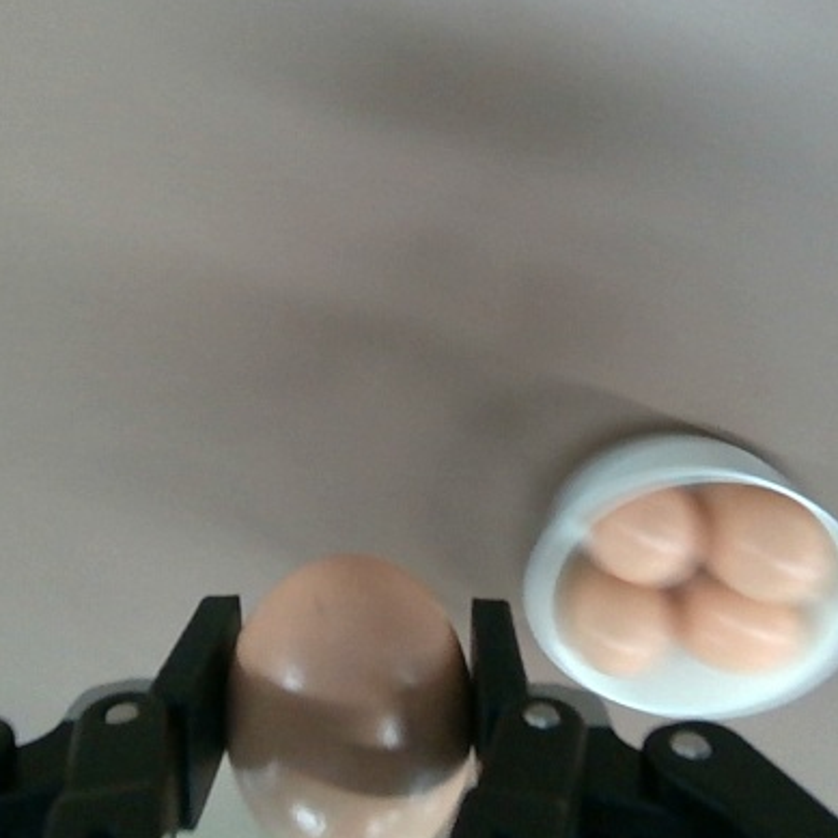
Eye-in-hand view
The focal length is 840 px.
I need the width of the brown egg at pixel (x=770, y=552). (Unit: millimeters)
42

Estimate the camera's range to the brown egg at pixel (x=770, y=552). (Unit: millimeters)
295

